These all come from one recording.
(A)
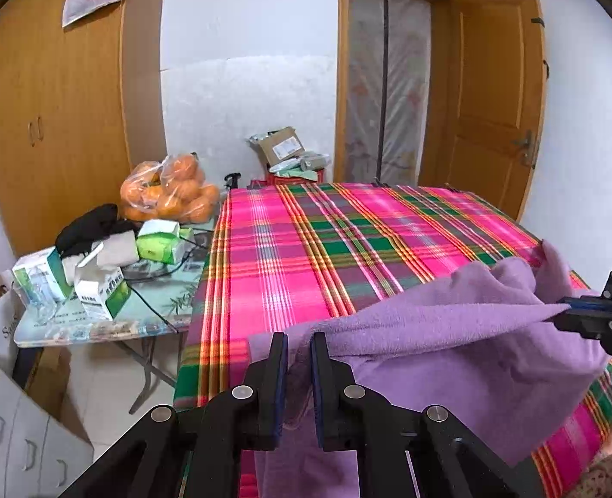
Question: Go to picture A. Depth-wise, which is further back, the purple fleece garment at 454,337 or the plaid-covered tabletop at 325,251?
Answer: plaid-covered tabletop

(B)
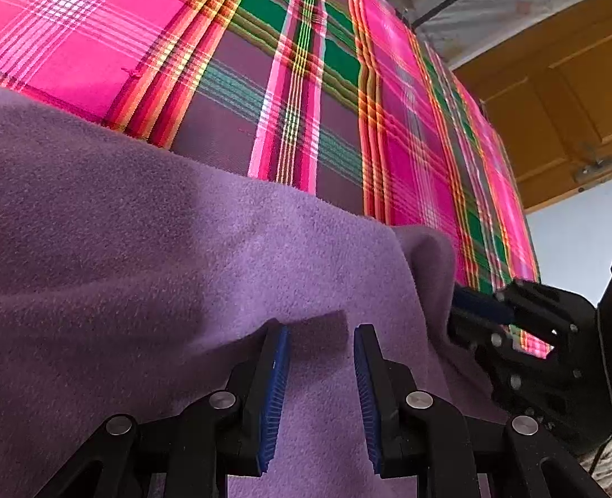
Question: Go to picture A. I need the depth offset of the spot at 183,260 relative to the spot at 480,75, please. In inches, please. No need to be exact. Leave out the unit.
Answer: -19

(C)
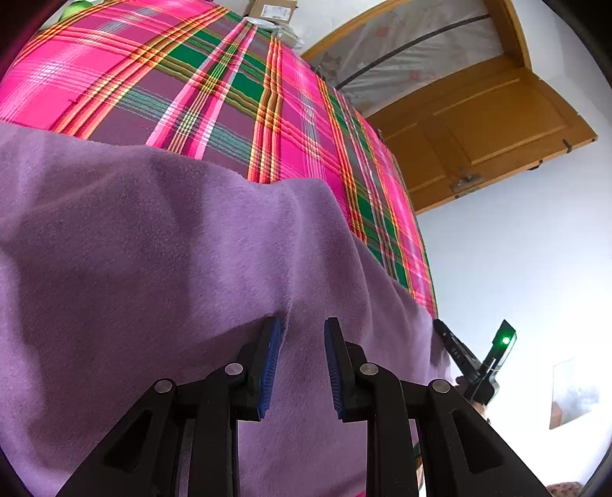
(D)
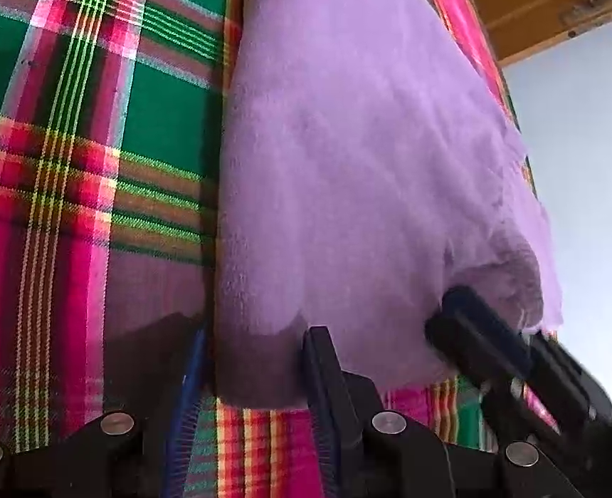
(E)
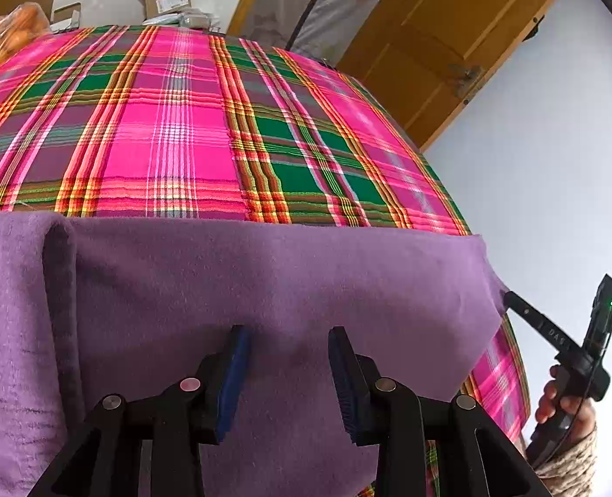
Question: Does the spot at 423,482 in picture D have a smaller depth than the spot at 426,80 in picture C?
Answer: yes

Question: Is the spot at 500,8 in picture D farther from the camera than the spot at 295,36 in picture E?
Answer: no

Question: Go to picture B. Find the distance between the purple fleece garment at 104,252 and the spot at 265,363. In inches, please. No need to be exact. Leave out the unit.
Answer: 2

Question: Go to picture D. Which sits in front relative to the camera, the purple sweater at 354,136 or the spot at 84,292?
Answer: spot at 84,292

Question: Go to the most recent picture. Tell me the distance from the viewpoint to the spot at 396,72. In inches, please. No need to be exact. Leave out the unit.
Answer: 44

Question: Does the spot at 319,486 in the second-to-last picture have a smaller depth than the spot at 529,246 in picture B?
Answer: yes

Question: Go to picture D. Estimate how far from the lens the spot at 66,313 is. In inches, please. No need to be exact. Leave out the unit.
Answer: 4

